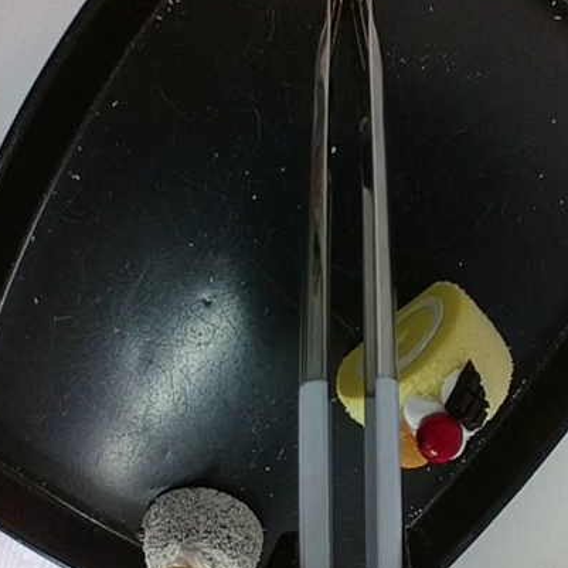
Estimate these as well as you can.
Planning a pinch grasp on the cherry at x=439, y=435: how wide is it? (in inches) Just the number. 0.6
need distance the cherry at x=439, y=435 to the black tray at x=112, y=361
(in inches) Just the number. 5.1
